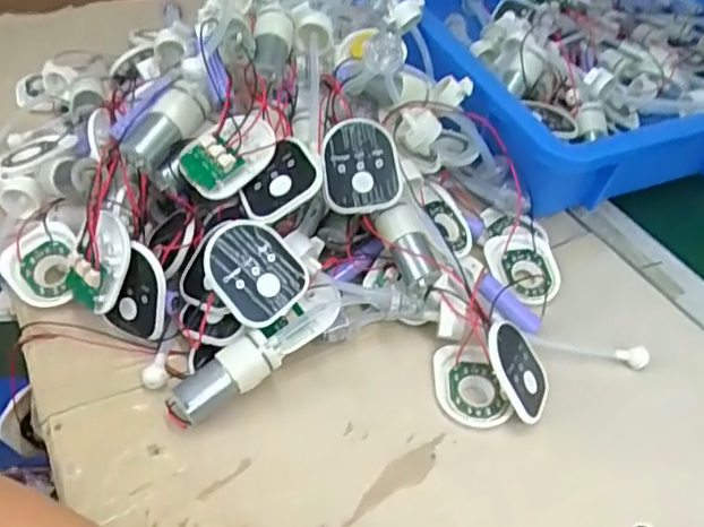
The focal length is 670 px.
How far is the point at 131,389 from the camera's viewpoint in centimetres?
38.8

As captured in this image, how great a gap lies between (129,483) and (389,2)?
1.400ft

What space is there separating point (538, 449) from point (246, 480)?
0.543ft

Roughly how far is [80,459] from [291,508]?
0.378 feet

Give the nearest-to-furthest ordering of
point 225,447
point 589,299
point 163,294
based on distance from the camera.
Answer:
point 225,447 → point 163,294 → point 589,299

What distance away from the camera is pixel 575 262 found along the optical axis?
50.7 centimetres

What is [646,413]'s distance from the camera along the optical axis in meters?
0.416

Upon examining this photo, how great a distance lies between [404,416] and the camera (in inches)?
15.34

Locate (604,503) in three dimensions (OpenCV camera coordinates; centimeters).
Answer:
(13.7, 13.0, 36.5)

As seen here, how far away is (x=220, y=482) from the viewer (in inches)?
13.70

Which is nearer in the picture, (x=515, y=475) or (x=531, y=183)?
(x=515, y=475)

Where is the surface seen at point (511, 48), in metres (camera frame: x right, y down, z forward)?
(0.141, -0.191, 0.598)

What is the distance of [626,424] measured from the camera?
408mm

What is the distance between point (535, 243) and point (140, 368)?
11.34 inches

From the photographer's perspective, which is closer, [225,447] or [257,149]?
[225,447]

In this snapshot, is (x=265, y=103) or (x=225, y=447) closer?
(x=225, y=447)

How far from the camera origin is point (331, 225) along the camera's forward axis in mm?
457

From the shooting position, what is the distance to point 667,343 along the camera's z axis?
0.459 meters

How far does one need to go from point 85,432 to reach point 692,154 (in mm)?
509

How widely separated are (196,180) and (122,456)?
16.4 cm

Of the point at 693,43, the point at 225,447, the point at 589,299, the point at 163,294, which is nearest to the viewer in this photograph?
the point at 225,447

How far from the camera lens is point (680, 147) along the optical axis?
1.771 feet

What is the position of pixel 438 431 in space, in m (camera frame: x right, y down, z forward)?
(0.050, 0.096, 0.386)
